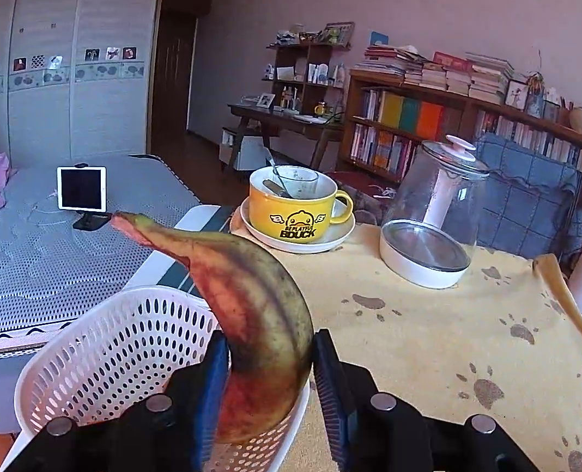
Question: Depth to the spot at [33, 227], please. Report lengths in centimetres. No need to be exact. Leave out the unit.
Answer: 105

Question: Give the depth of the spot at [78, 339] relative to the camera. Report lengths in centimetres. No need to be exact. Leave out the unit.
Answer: 19

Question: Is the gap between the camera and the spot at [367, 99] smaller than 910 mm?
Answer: No.

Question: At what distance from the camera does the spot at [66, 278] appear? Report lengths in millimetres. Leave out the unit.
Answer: 825

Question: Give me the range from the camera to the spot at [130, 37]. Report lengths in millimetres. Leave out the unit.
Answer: 2662

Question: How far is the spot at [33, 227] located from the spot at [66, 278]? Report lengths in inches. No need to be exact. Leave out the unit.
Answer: 18

